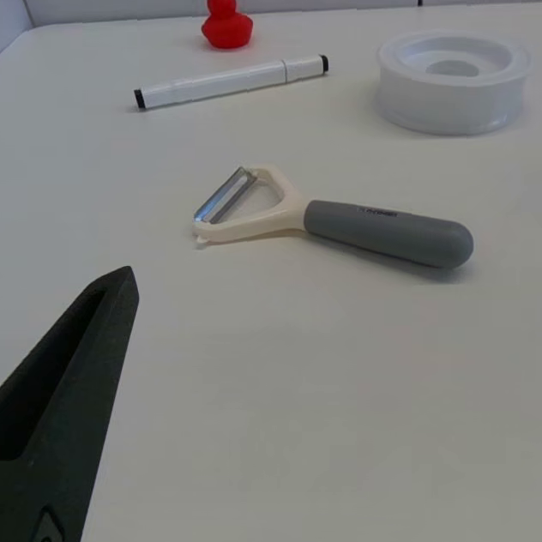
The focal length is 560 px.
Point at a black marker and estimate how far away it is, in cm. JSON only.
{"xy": [231, 80], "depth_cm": 43.4}
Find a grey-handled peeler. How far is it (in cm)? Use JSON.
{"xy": [329, 219], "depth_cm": 28.3}
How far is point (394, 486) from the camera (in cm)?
19.0
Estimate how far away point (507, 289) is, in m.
0.259
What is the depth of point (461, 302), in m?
0.255
